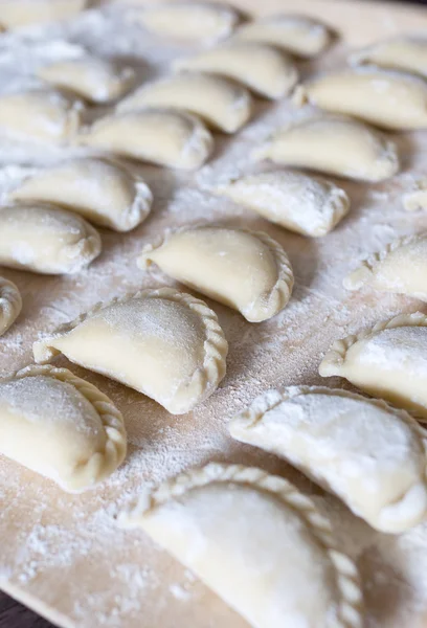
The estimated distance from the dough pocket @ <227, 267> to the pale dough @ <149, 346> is six centimetres.
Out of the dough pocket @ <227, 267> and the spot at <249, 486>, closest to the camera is the spot at <249, 486>.
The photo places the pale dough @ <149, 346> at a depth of forty-one centimetres.
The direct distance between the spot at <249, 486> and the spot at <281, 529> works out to two centimetres.
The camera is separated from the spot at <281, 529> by thirty-five centimetres.
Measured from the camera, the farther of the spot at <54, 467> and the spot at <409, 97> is the spot at <409, 97>.
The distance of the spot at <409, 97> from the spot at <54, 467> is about thirty centimetres.
